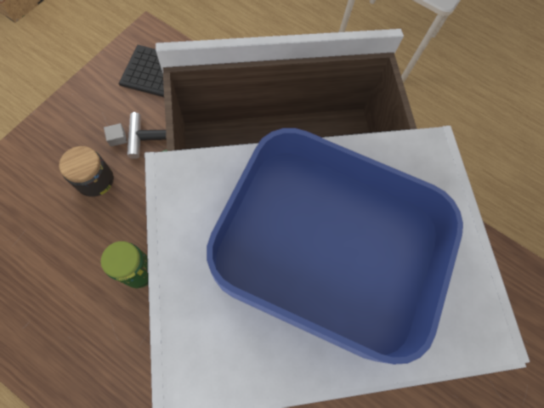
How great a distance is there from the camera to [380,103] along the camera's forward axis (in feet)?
1.751

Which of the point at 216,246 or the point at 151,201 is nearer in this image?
the point at 216,246

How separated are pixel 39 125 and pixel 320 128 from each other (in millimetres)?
720

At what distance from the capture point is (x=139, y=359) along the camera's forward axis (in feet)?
2.476

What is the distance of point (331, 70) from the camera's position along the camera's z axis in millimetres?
499

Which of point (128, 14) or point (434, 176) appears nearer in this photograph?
point (434, 176)

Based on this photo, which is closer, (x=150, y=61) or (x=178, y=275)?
(x=178, y=275)

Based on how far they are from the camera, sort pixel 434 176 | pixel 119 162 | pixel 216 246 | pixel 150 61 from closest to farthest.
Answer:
pixel 216 246 → pixel 434 176 → pixel 119 162 → pixel 150 61

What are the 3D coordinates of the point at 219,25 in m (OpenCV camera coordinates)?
(-0.272, -0.931, 1.969)

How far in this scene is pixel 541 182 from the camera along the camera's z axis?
177.9cm

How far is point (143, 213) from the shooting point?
856 mm

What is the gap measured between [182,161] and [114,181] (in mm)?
570

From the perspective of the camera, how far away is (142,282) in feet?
2.493

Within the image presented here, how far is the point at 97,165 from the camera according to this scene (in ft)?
2.587

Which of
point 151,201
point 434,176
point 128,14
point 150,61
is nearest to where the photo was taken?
point 151,201

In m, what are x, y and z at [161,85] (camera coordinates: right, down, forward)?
(-0.280, -0.299, 0.955)

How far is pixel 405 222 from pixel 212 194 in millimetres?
190

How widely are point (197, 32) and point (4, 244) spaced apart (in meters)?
1.499

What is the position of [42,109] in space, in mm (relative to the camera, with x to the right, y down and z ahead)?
(-564, -233, 928)

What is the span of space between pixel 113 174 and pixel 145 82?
259mm

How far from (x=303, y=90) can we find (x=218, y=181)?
0.232 meters

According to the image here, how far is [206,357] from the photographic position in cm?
31.9

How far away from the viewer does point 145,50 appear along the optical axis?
3.240ft
